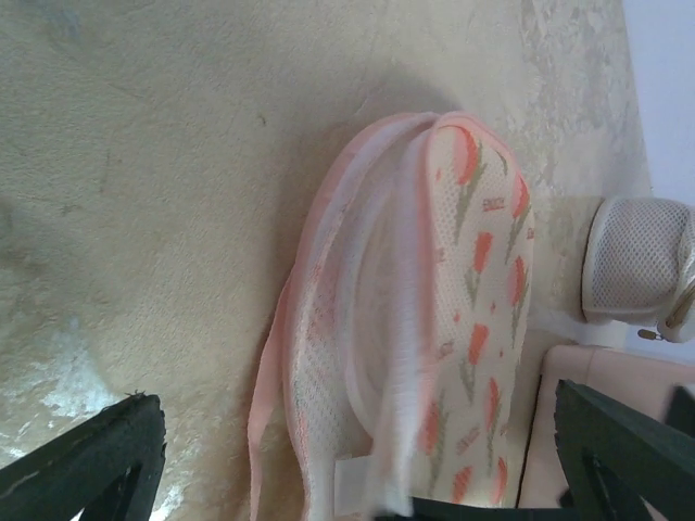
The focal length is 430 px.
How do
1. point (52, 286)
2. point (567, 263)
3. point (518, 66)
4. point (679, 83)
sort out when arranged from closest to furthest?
point (52, 286) → point (518, 66) → point (567, 263) → point (679, 83)

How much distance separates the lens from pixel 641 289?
17.16 inches

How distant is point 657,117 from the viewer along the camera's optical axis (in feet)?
1.95

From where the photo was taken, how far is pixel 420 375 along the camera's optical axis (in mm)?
145

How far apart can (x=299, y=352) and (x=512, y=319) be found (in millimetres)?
157

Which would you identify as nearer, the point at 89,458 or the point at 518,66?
the point at 89,458

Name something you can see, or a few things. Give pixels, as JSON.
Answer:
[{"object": "white round mesh container", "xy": [635, 261]}]

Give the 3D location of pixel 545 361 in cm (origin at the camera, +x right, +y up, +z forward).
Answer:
(19.1, -9.7, 41.1)

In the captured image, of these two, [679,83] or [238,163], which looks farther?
[679,83]

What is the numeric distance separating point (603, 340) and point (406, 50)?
1.827 ft

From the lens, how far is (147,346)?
0.437 ft

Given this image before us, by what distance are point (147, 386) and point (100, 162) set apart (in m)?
0.07

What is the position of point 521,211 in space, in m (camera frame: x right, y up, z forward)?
(0.097, 0.028, 0.237)

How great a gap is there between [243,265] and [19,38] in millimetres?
87

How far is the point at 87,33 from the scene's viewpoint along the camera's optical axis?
0.366ft

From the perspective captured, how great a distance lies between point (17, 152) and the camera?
10.4 centimetres

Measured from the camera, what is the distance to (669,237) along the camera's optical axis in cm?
42.3

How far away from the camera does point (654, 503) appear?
0.210 feet
